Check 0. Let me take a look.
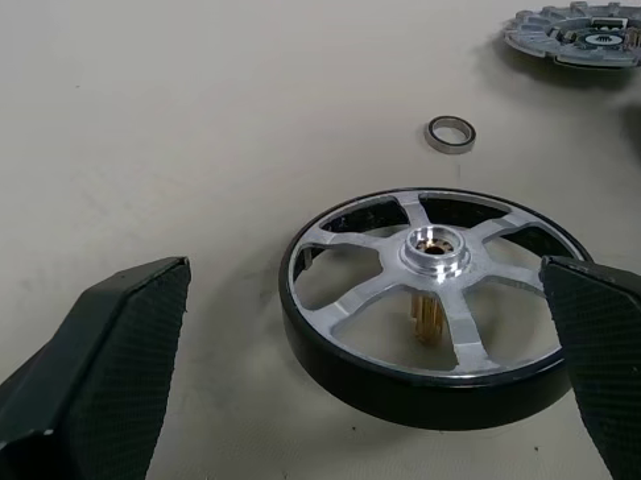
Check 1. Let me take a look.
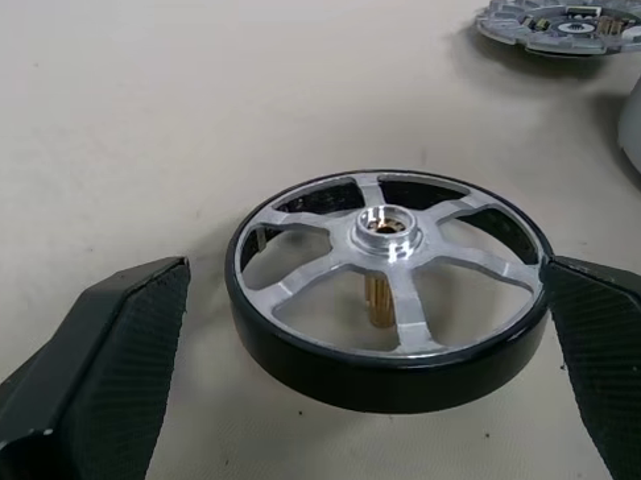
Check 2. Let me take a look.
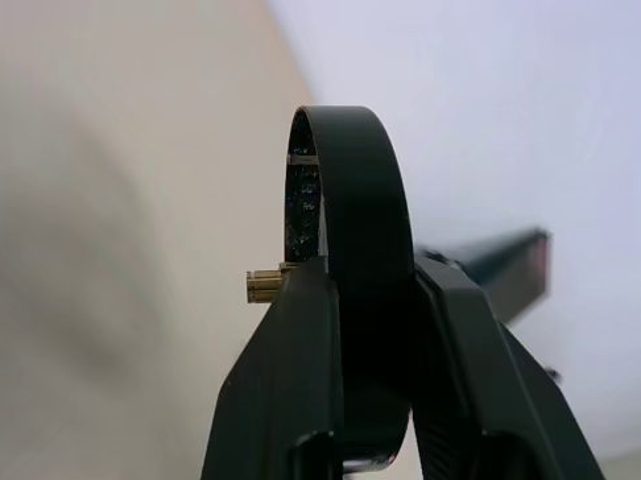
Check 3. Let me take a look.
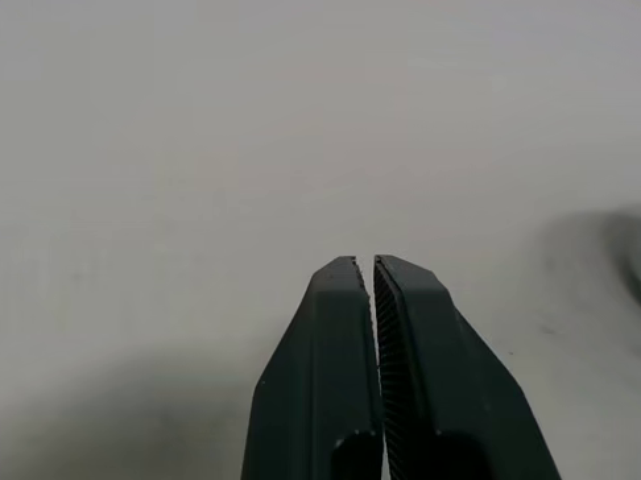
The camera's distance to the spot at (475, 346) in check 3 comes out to three inches.
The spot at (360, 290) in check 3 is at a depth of three inches.
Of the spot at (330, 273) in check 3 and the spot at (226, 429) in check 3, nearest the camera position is the spot at (330, 273) in check 3.
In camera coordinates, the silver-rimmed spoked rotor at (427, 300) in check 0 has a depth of five inches.
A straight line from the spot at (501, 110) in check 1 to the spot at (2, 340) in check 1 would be eight inches long.
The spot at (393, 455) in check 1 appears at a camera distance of five inches.
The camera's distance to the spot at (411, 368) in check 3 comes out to three inches.
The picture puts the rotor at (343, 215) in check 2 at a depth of three inches.
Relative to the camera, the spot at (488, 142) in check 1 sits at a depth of eight inches.
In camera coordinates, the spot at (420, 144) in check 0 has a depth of eight inches.
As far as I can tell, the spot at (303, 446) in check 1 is five inches from the camera.
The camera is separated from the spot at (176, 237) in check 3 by seven inches.
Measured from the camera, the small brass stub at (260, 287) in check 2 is four inches away.
